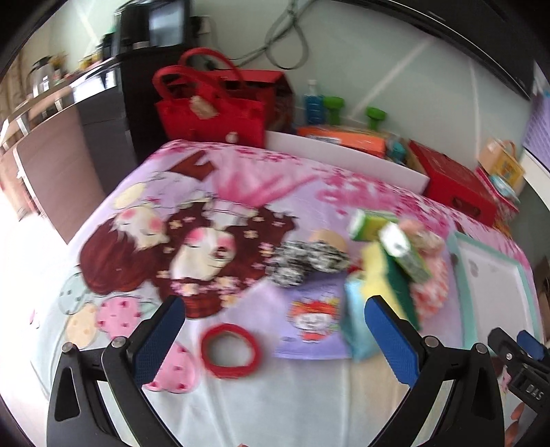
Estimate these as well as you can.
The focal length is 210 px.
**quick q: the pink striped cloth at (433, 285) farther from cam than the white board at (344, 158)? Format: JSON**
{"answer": false}

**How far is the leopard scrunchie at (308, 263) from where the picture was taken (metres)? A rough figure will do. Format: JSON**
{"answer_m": 0.20}

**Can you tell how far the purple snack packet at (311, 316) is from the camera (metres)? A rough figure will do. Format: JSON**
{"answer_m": 0.18}

